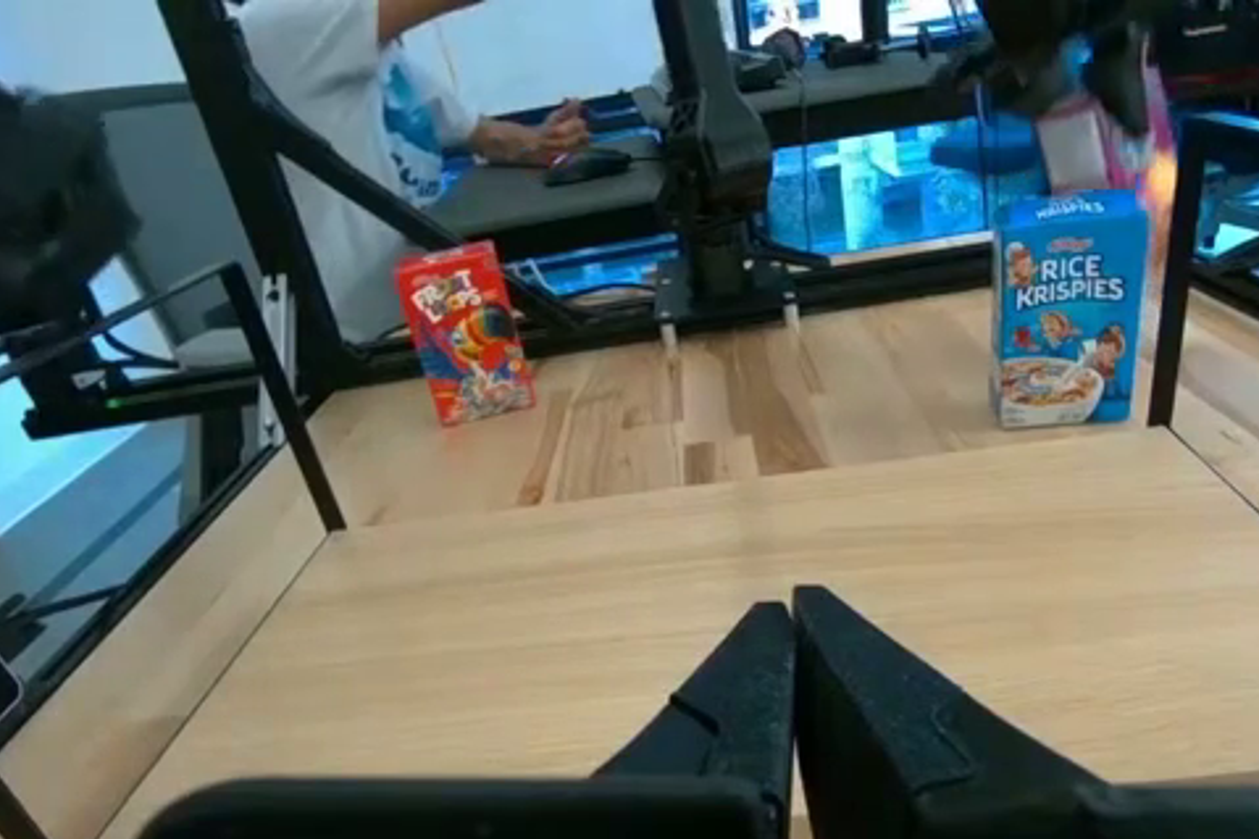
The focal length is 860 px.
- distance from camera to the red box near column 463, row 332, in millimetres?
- 624 millimetres
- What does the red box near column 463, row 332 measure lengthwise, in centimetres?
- 12.2 centimetres
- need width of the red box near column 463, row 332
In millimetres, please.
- 74 millimetres
